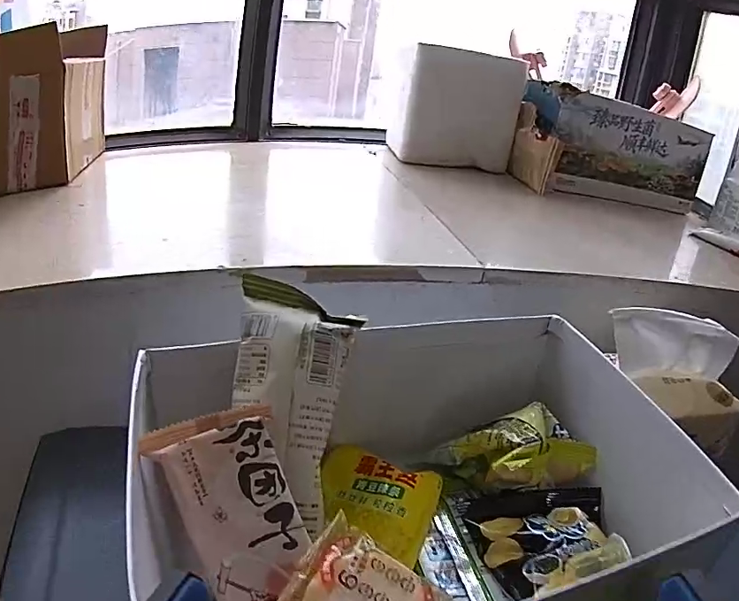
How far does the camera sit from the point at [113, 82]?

approx. 79 cm

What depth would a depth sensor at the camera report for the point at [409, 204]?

approx. 57 cm

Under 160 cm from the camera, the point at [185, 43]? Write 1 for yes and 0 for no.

1

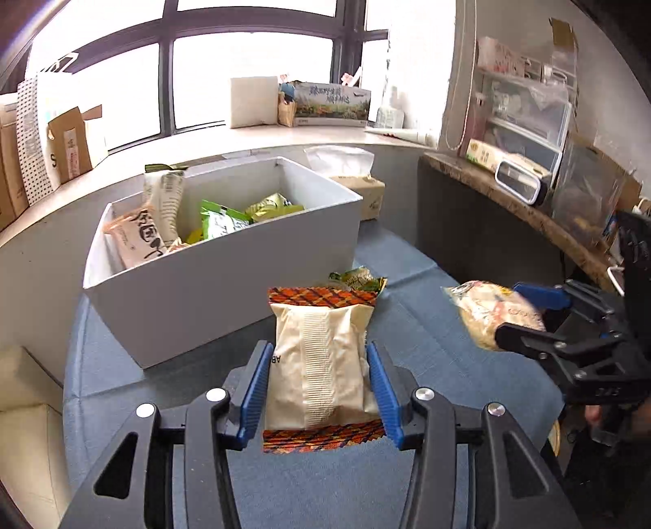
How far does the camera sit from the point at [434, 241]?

approx. 91 cm

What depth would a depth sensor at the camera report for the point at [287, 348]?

approx. 11 cm

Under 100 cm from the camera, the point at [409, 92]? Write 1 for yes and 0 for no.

1

